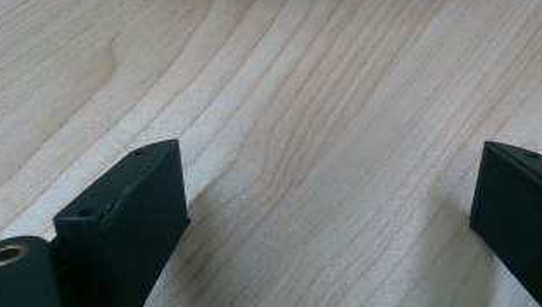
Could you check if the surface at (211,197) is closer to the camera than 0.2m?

Yep.

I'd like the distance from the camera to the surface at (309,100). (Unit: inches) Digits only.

4.7

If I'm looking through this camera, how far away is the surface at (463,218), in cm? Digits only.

9.8

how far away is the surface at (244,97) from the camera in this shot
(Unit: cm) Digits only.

12.1

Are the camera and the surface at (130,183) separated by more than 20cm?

Nope.

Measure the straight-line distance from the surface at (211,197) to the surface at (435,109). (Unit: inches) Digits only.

2.9

